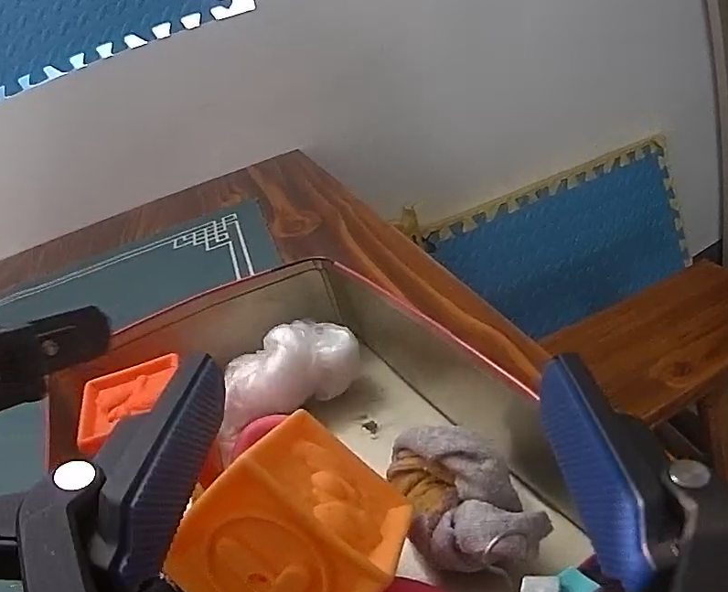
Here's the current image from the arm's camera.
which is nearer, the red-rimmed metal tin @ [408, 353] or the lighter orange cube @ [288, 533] the lighter orange cube
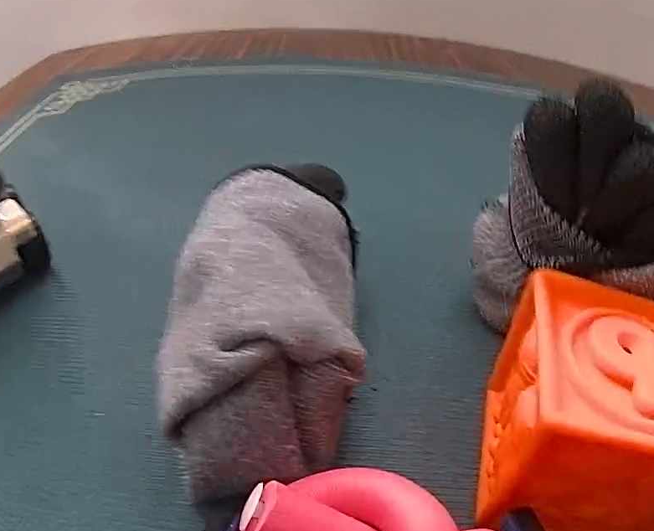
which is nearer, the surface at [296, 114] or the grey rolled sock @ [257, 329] the grey rolled sock @ [257, 329]
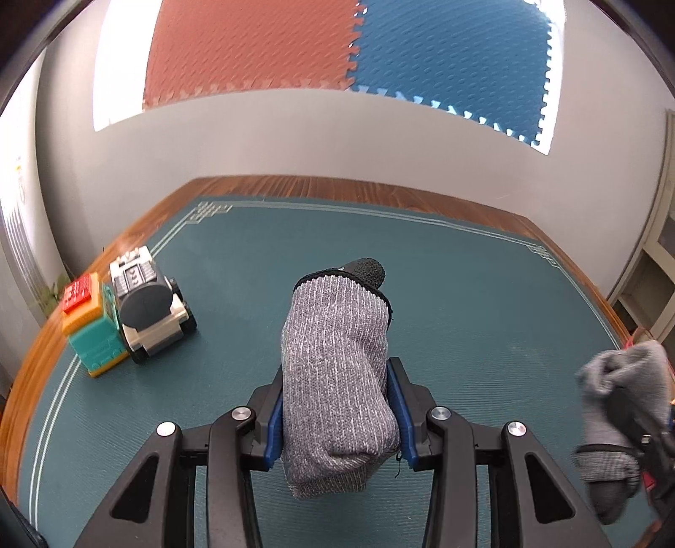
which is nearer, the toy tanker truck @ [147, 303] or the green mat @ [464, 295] the toy tanker truck
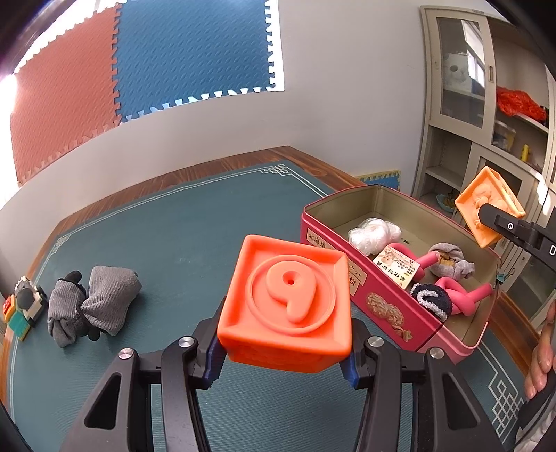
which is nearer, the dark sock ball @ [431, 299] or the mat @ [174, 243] the dark sock ball
